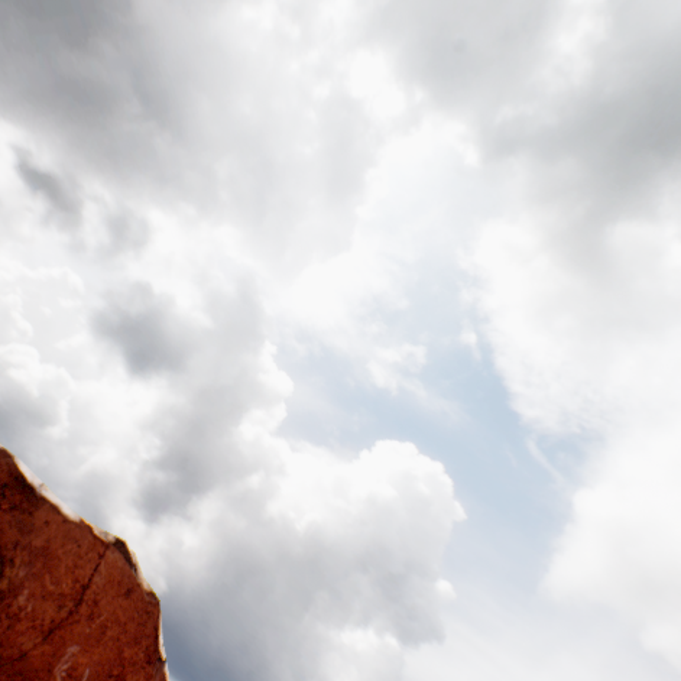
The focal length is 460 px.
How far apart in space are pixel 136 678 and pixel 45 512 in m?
10.4

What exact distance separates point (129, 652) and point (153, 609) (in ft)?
5.25

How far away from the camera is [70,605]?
1551 centimetres

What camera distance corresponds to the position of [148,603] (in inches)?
754

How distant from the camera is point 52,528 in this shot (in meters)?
14.2

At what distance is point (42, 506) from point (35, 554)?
1.48 meters

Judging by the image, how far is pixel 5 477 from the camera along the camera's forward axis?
1315 cm

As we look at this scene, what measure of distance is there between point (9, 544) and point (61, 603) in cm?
330

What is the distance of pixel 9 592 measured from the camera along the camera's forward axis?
1374 cm

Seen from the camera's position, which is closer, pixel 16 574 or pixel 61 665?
pixel 16 574

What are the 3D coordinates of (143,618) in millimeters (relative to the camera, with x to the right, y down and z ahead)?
(-8015, 10956, 18908)

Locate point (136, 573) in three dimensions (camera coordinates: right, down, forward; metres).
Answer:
(-8.21, 9.07, 18.54)

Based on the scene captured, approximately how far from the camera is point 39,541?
1395cm

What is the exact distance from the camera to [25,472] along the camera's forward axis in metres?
13.6

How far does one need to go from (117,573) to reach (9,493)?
5796mm

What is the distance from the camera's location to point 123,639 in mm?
18203

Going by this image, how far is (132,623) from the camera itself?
18.4 metres

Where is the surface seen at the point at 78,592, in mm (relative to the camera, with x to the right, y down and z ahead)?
(-8908, 8340, 15672)

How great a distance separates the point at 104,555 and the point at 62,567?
1.58 metres
